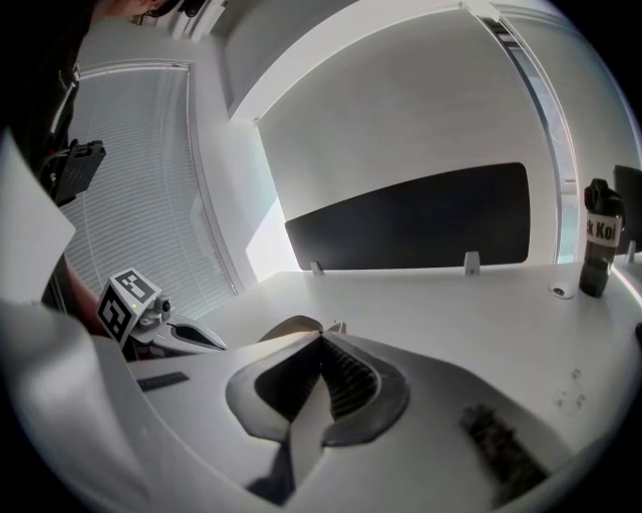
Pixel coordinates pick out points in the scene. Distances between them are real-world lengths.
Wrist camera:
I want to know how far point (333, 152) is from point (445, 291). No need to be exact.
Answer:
67 centimetres
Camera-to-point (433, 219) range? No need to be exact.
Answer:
32 centimetres
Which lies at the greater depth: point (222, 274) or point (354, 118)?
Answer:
point (222, 274)
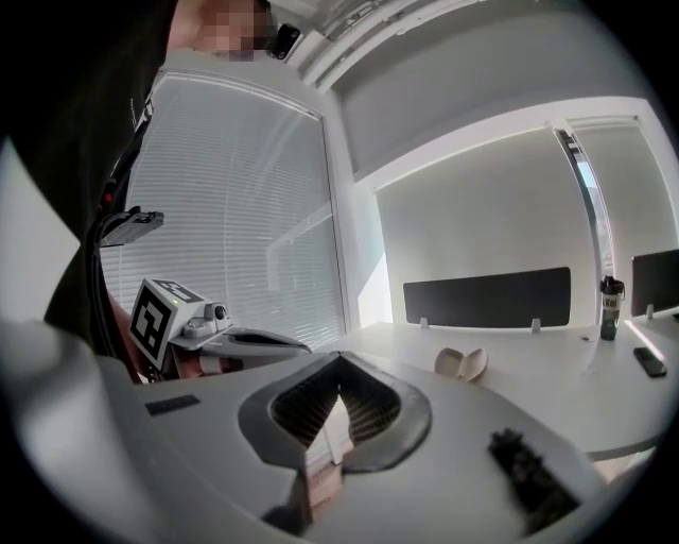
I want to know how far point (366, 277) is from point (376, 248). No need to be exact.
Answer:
25 centimetres
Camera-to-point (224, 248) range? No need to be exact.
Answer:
56 centimetres
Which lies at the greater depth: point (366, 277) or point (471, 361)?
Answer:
point (366, 277)
